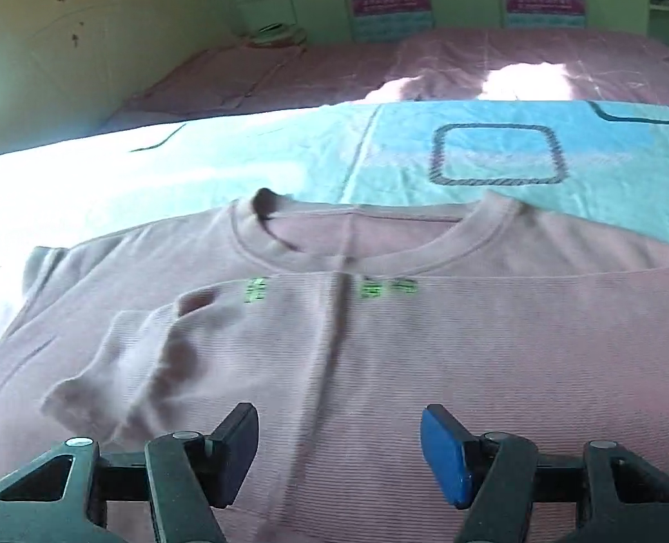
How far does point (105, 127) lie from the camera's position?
139.5cm

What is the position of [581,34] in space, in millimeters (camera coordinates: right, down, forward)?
(877, -866, 1416)

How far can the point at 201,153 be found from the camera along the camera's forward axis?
0.468 meters

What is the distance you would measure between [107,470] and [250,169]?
14.21 inches

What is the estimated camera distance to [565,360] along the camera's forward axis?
0.199 meters

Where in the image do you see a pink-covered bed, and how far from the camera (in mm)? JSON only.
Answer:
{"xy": [404, 66], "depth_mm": 1312}

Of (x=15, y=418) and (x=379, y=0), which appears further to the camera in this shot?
(x=379, y=0)

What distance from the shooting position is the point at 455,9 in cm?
201.7

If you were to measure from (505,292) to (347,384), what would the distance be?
3.86 inches

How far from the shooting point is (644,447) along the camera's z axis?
0.514 ft

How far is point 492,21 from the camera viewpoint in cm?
200.3

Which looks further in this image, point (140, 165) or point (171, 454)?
point (140, 165)

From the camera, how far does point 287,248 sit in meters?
0.305

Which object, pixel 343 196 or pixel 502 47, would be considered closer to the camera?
pixel 343 196

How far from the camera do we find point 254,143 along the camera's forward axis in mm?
457

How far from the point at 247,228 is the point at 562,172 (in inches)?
9.17

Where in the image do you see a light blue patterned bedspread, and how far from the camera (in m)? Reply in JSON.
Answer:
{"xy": [662, 174], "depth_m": 0.299}

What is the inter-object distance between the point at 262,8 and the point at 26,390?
251.0 centimetres

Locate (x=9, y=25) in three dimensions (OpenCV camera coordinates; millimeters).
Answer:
(-928, -721, 1012)
